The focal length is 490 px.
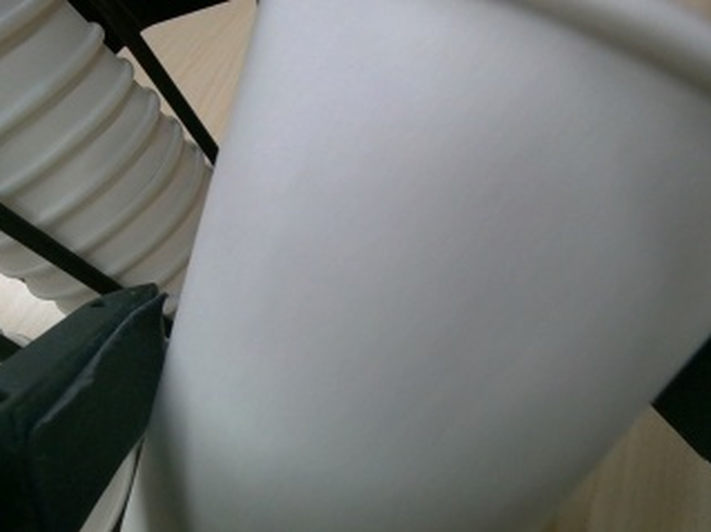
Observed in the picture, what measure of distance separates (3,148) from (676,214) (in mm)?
163

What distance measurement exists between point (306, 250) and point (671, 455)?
0.400 ft

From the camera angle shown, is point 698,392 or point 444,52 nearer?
point 444,52

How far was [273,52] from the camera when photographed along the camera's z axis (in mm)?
63

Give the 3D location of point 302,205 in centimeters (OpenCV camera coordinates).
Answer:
(-0.7, -0.8, 6.1)

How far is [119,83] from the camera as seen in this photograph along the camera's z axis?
0.16 m

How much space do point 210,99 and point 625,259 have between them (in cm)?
38.1

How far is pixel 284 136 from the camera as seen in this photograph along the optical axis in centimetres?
6.1

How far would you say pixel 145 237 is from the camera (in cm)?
17.2

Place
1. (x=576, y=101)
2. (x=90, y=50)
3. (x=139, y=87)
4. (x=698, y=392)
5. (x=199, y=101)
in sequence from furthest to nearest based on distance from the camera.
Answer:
(x=199, y=101) → (x=139, y=87) → (x=90, y=50) → (x=698, y=392) → (x=576, y=101)

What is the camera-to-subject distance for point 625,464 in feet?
0.42

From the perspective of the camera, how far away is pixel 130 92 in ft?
0.56

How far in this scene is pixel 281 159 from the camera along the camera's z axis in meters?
0.06

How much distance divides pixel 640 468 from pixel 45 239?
0.601ft

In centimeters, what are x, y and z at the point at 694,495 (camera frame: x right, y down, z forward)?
(8.5, 5.7, 12.0)

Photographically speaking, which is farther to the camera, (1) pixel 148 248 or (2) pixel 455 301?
(1) pixel 148 248

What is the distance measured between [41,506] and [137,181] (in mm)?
132

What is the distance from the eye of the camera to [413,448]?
5.9 cm

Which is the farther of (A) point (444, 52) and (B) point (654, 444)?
(B) point (654, 444)

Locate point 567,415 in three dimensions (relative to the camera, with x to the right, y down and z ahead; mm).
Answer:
(26, 18, 59)

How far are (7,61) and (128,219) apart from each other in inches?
2.18

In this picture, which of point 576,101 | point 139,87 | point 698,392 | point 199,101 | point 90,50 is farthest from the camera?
point 199,101

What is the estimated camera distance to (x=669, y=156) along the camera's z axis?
0.05 m
